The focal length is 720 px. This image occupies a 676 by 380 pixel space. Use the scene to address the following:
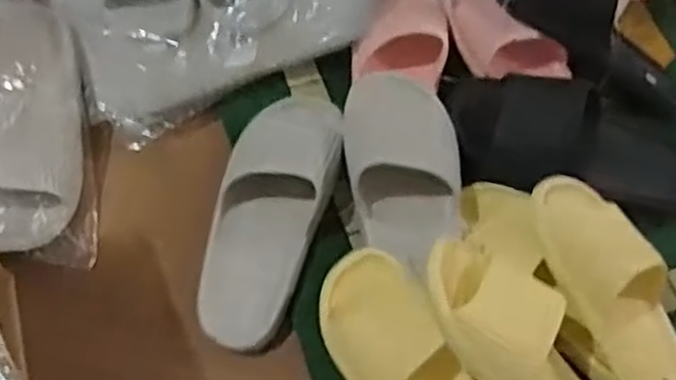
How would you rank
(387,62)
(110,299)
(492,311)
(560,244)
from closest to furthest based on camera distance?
(492,311)
(560,244)
(110,299)
(387,62)

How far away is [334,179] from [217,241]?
0.454 ft

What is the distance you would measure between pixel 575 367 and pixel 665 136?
301 millimetres

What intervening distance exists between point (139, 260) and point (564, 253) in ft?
1.390

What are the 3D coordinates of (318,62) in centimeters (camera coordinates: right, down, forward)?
(-2.3, -15.0, 86.0)

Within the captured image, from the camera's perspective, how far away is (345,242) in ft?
2.487

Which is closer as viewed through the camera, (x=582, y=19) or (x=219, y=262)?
(x=219, y=262)

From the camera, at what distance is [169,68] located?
810mm

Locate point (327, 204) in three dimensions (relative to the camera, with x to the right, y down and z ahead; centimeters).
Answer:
(-1.1, 1.6, 76.2)

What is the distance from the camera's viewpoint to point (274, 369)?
699mm

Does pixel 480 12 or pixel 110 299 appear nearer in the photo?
pixel 110 299

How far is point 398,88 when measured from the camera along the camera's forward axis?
0.762 m

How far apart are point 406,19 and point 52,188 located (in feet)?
1.381

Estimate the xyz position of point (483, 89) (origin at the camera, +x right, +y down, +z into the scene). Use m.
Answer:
(0.160, -0.109, 0.797)

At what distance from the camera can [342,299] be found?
658 millimetres

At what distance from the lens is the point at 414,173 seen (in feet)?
2.323

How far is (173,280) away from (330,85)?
11.27 inches

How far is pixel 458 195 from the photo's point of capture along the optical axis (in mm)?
743

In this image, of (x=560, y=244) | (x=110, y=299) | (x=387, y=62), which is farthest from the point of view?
(x=387, y=62)

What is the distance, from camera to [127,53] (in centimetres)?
80.2

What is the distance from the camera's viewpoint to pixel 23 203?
2.285 feet

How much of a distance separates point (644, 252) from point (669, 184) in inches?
7.66

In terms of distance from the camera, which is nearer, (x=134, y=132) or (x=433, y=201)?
(x=433, y=201)
